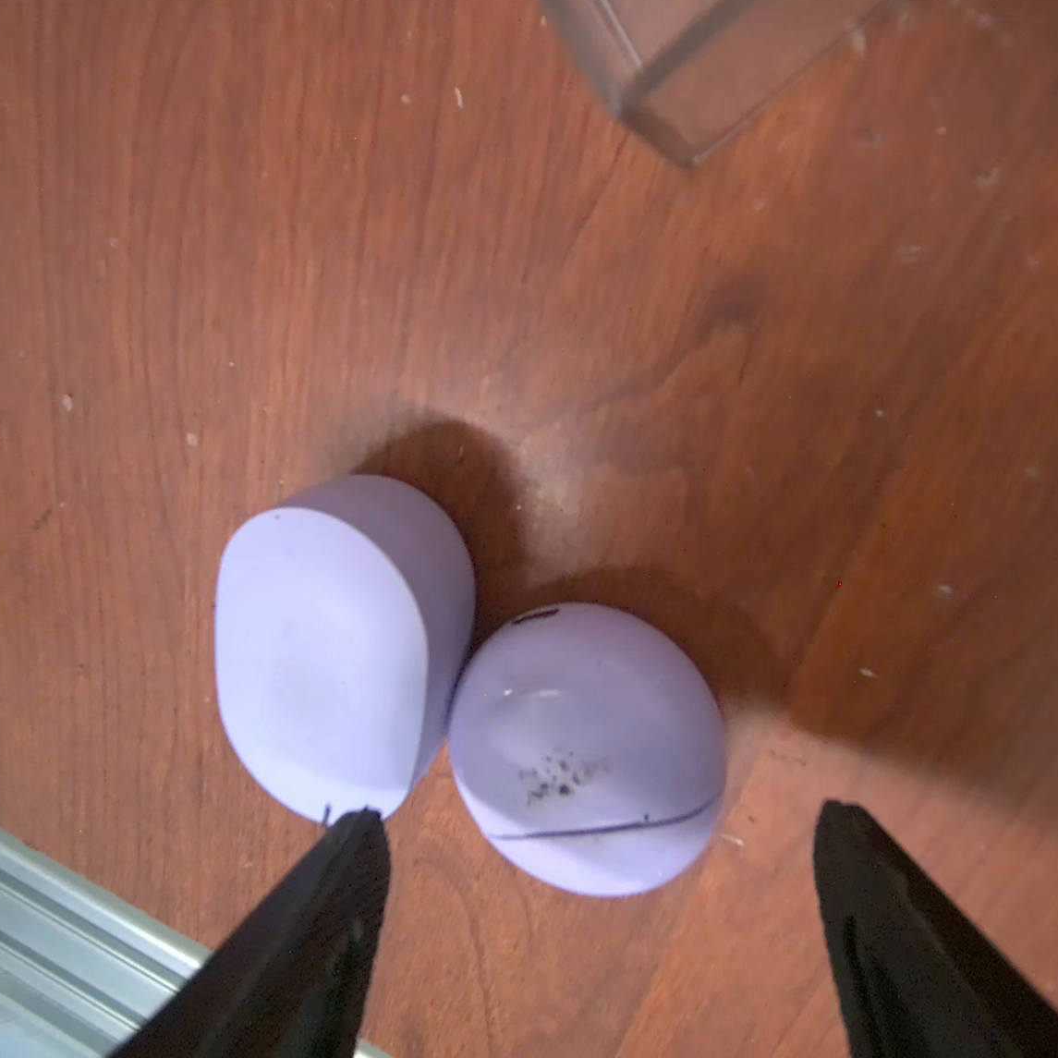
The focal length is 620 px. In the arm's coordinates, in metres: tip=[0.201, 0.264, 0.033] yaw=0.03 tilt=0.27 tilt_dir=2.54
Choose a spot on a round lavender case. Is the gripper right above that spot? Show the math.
Round lavender case: pixel (583, 746)
Going straight down, the gripper lands at: (613, 843)
Gap right in the picture ≈ -0.006 m
Gap up in the picture ≈ 0.013 m
Picture right, in the arm's axes = (cos(yaw), sin(yaw)) = (cos(0.03), sin(0.03)) = (1.000, 0.030)
Picture up, in the arm's axes = (-sin(yaw), cos(yaw)) = (-0.030, 1.000)
Move = gap right · picture right + gap up · picture up = -0.006 · (1.000, 0.030) + 0.013 · (-0.030, 1.000) = (-0.006, 0.013) m
Target = tip + move = (0.201, 0.264) + (-0.006, 0.013) = (0.195, 0.277) m
Length of the move = √((-0.006)² + 0.013²) = 0.014 m
Lined up (within 0.02 m)? 0.014 < 0.02, so yes
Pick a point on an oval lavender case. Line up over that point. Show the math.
Oval lavender case: pixel (334, 660)
Going straight down, the gripper lands at: (613, 843)
Gap right in the picture ≈ -0.045 m
Gap up in the picture ≈ 0.023 m
Picture right, in the arm's axes = (cos(yaw), sin(yaw)) = (cos(0.03), sin(0.03)) = (1.000, 0.030)
Picture up, in the arm's axes = (-sin(yaw), cos(yaw)) = (-0.030, 1.000)
Move = gap right · picture right + gap up · picture up = -0.045 · (1.000, 0.030) + 0.023 · (-0.030, 1.000) = (-0.046, 0.022) m
Target = tip + move = (0.201, 0.264) + (-0.046, 0.022) = (0.155, 0.286) m
Length of the move = √((-0.046)² + 0.022²) = 0.051 m
Already lined up (within 0.02 m)? 0.051 ≥ 0.02, so no
